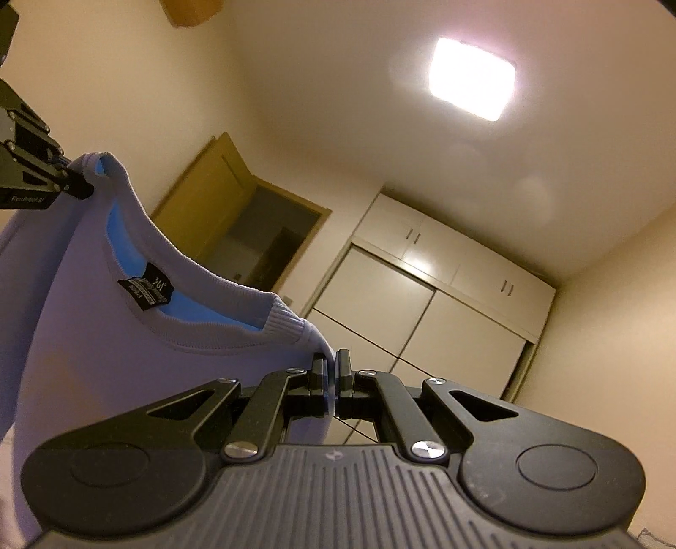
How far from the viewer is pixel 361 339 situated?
245.9cm

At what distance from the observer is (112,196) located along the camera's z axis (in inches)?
6.51

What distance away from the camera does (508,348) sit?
233.2cm

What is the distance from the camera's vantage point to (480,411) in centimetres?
7.4

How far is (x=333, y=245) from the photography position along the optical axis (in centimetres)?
271.3

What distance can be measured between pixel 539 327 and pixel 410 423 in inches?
114.05

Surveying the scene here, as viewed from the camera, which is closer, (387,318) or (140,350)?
(140,350)

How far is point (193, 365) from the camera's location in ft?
0.420

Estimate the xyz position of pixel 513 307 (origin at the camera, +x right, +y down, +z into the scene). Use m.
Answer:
(1.522, 0.149, 2.434)

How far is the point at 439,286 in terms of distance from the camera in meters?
2.532

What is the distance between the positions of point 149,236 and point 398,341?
94.18 inches

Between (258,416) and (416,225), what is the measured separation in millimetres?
2811

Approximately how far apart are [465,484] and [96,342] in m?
0.184

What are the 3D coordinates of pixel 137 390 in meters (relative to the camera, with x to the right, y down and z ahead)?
(-0.104, 0.051, 0.131)

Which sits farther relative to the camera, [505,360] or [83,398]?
[505,360]

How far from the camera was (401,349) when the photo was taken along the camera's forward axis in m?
2.411

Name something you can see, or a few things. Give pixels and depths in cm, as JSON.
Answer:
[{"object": "sweatshirt", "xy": [105, 359], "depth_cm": 13.4}]

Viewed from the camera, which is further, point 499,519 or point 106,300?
point 106,300
